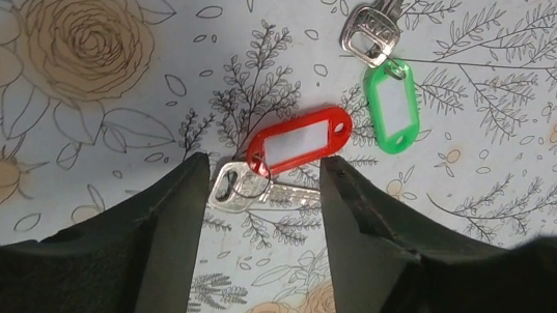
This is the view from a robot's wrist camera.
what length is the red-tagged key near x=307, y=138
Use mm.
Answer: 48 mm
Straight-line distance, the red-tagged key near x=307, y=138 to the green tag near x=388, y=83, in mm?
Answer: 41 mm
